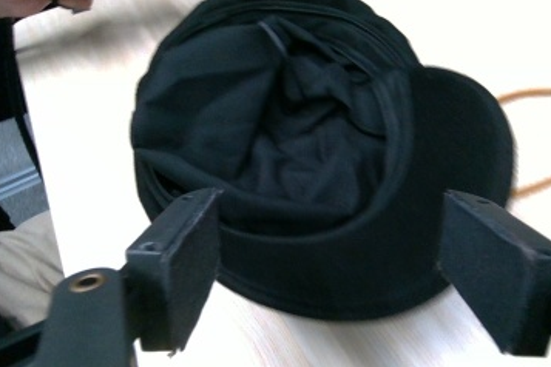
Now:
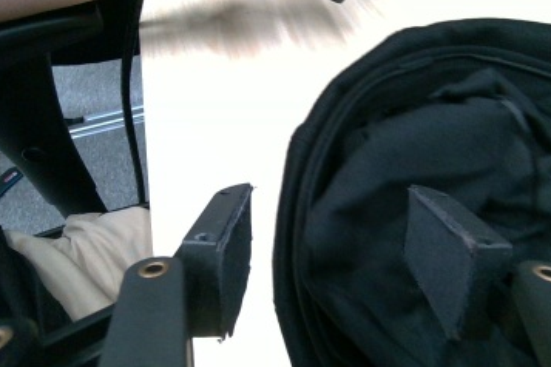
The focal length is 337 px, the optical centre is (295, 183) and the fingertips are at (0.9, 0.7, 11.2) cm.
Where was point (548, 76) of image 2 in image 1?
[310, 12]
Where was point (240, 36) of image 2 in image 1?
[109, 44]
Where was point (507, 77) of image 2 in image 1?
[287, 19]
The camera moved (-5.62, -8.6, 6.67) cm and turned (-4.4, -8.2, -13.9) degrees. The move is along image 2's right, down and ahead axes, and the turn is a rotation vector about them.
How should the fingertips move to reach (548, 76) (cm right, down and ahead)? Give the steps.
Same point in image 1: (310, 12)
Lens distortion: small
With the camera's turn undone = (310, 12) rotated by (4.4, 8.2, 13.9) degrees = (407, -11)
Disparity in x = 407 - 548 = -141 px
Pixels from centre = 407 - 295 = 112 px
Depth = (focal length * move right - pixels from centre * move ahead) / disparity = (337 * (-5.62) - 112 * 6.67) / (-141) = (-1893.94 - 747.04) / (-141) = -2640.98 / (-141) = 18.7 cm
Right of the camera ≈ 14.2 cm
Down from the camera ≈ -6.0 cm
Offset = (right, down, depth) - fingertips = (14.2, -6.0, 18.7) - (0.9, 0.7, 11.2) = (13.3, -6.7, 7.5) cm
Would the fingertips close on that exact spot? no
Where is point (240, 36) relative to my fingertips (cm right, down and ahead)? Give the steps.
Same point in image 1: (109, 44)
Lens distortion: small
With the camera's turn undone = (109, 44) rotated by (4.4, 8.2, 13.9) degrees = (201, -13)
Disparity in y = -13 - 36 = -49 px
Pixels from centre = -13 - 183 = -196 px
Depth = (focal length * move down - pixels from centre * move ahead) / disparity = (337 * (-8.6) - (-196) * 6.67) / (-49) = (-2898.2 - (-1307.32)) / (-49) = -1590.88 / (-49) = 32.5 cm
Right of the camera = (x - centre x) * depth / focal length = (240 - 295) * 32.5 / 337 = -5.3 cm
Down from the camera = (y - centre y) * depth / focal length = (36 - 183) * 32.5 / 337 = -14.2 cm
Offset = (right, down, depth) - fingertips = (-5.3, -14.2, 32.5) - (0.9, 0.7, 11.2) = (-6.2, -14.9, 21.3) cm
Would the fingertips close on that exact spot? no
